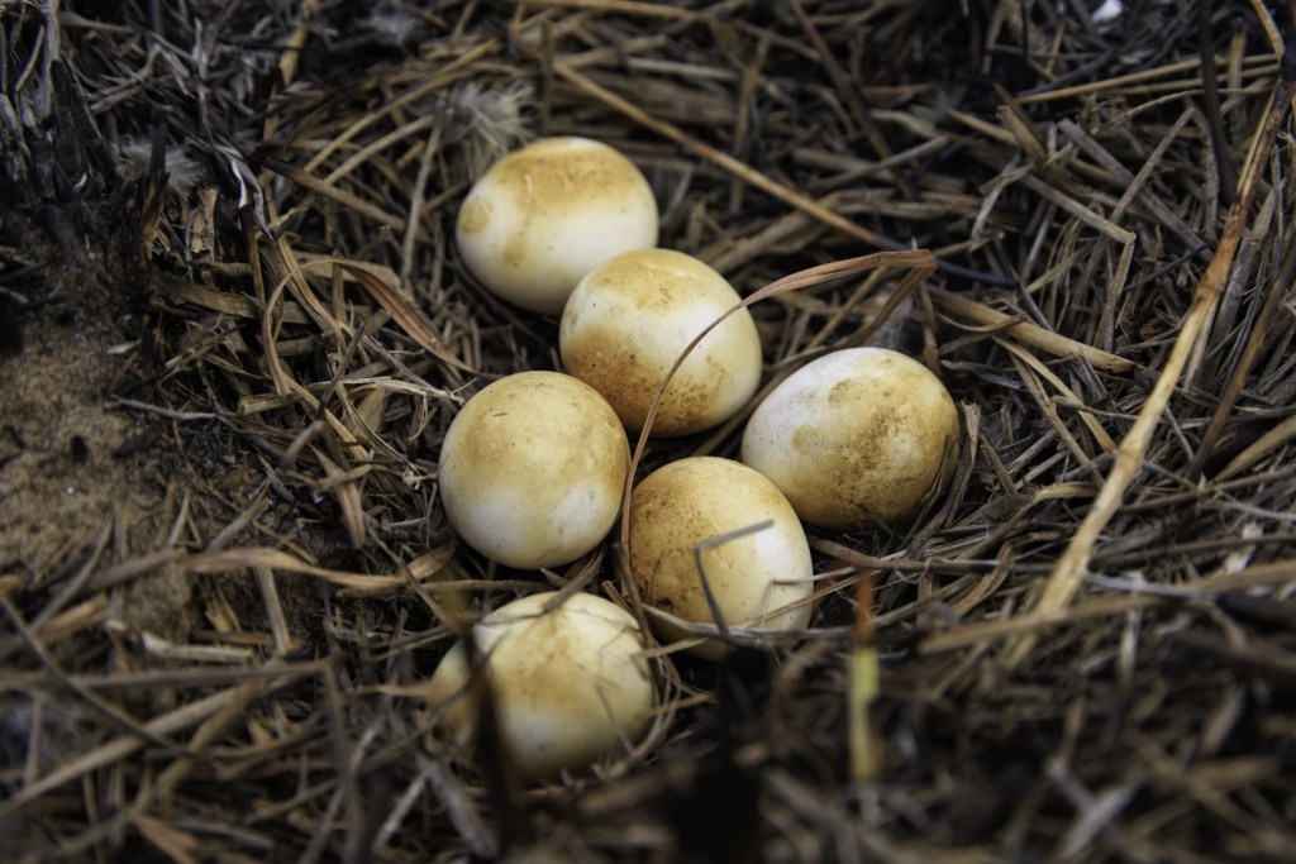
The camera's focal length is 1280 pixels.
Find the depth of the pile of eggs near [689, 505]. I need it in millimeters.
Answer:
257 mm
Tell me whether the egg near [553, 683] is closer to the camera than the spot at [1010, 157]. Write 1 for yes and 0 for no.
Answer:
1
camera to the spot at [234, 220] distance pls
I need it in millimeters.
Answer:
272 mm
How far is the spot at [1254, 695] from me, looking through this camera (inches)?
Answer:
7.6 in
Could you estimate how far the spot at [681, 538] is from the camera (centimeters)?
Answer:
25.5 cm
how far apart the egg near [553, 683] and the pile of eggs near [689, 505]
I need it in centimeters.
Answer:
4.9 cm
